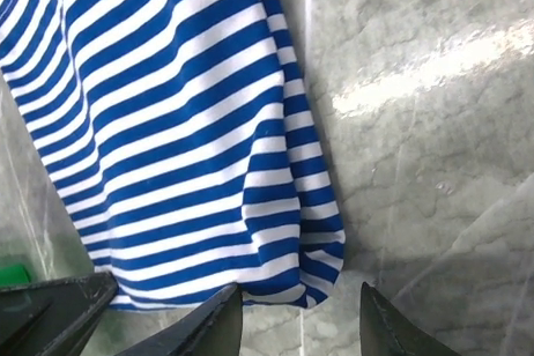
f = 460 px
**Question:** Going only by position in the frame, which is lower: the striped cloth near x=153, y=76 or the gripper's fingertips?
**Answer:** the gripper's fingertips

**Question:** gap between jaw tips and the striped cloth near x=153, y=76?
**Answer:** about 3.6 inches

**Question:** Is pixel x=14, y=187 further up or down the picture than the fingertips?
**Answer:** up

